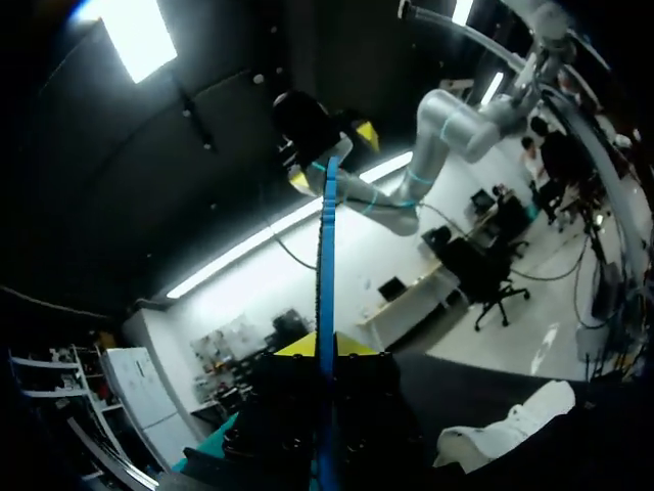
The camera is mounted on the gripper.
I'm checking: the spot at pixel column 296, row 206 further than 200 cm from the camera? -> yes
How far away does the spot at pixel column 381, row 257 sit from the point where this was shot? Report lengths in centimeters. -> 330.3 cm
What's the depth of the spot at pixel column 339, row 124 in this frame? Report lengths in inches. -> 11.1 in
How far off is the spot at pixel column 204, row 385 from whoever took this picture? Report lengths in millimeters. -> 2549 mm
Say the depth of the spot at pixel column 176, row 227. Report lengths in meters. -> 2.819 m
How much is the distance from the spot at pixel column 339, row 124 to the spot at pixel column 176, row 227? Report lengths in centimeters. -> 351.7 cm
